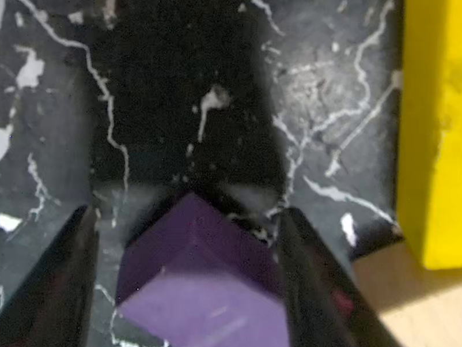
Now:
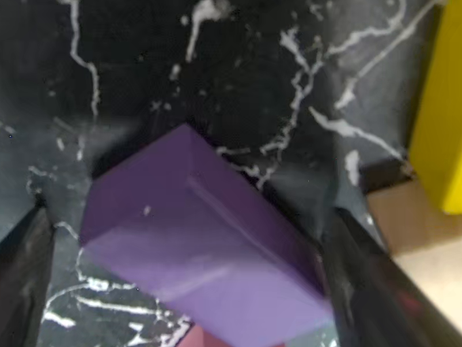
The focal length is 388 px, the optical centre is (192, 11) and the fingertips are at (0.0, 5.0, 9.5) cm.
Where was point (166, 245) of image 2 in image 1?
[188, 303]
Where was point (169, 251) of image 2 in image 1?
[191, 308]
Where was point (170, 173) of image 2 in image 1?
[188, 236]
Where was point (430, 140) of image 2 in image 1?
[407, 203]
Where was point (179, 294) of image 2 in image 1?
out of view
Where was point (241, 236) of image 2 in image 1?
[251, 292]
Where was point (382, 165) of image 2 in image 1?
[374, 226]
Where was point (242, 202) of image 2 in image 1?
[253, 262]
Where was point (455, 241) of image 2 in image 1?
[434, 295]
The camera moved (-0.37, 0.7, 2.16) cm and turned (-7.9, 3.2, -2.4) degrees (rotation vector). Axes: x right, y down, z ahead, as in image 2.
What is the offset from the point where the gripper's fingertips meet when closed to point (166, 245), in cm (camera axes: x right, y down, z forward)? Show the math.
Match in image 1: (188, 303)
Lens distortion: small, but non-square pixels can throw off triangulation
Depth ≈ 7.8 cm
Right of the camera ≈ -0.5 cm
Down from the camera ≈ 4.4 cm
Offset = (right, down, depth) - fingertips = (-0.5, 4.4, 7.8) - (0.0, 5.0, 9.5) = (-0.5, -0.6, -1.7) cm
Between the fingers? maybe
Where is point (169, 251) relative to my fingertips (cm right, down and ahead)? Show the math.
Match in image 1: (191, 308)
Lens distortion: small, but non-square pixels can throw off triangulation
Depth ≈ 8.0 cm
Right of the camera ≈ -0.5 cm
Down from the camera ≈ 4.6 cm
Offset = (right, down, depth) - fingertips = (-0.5, 4.6, 8.0) - (0.0, 5.0, 9.5) = (-0.5, -0.4, -1.5) cm
Between the fingers? maybe
